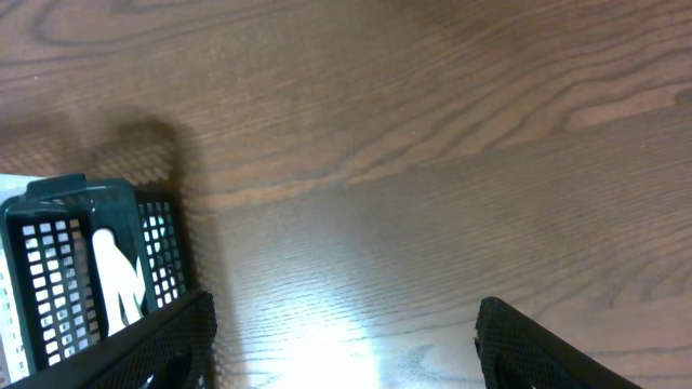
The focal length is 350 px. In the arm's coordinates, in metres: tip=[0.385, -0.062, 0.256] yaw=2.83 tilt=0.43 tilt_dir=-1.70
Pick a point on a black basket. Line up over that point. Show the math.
Black basket: at (68, 205)
Spot straight below the gripper: (365, 225)
Gap right in the image ~ -0.296 m
Gap up in the image ~ 0.019 m
Image right, in the arm's axes = (cos(yaw), sin(yaw)) = (cos(2.83), sin(2.83)) = (-0.952, 0.307)
Image up, in the arm's axes = (-sin(yaw), cos(yaw)) = (-0.307, -0.952)
Move = gap right * image right + gap up * image up = -0.296 * (-0.952, 0.307) + 0.019 * (-0.307, -0.952) = (0.276, -0.109) m
Target = tip + move = (0.385, -0.062) + (0.276, -0.109) = (0.661, -0.171) m
Length of the move = sqrt(0.276**2 + (-0.109)**2) = 0.297 m
Lined up before moving (within 0.02 m)? 0.297 >= 0.02, so no
